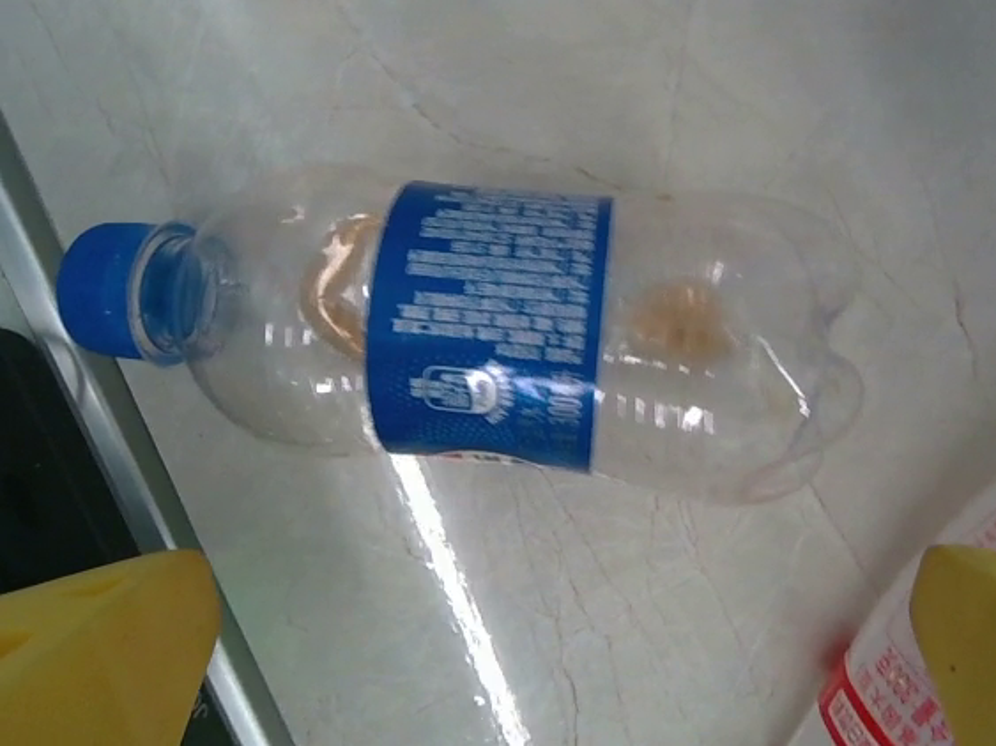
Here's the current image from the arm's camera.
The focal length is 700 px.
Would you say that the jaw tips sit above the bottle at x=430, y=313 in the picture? no
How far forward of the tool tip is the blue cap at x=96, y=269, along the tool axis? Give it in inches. 2.4 in
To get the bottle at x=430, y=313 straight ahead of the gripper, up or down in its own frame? up
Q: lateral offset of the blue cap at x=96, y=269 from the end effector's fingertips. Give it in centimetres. left 9.3 cm
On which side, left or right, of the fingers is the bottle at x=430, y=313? left
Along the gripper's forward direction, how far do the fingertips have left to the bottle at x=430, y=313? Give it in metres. 0.040 m
